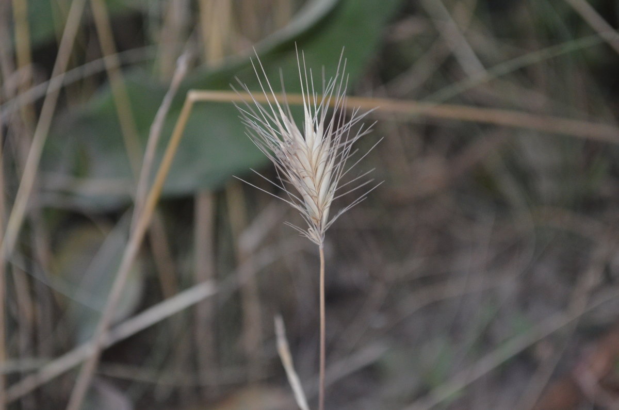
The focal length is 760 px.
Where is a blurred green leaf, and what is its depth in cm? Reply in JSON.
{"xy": [93, 276], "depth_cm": 29.5}
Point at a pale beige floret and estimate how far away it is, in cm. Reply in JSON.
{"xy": [309, 147], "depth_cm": 18.4}
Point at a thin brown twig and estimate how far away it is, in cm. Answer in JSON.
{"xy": [111, 338], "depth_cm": 27.2}
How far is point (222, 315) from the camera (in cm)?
30.3
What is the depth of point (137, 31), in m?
0.31
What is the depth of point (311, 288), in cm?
32.3
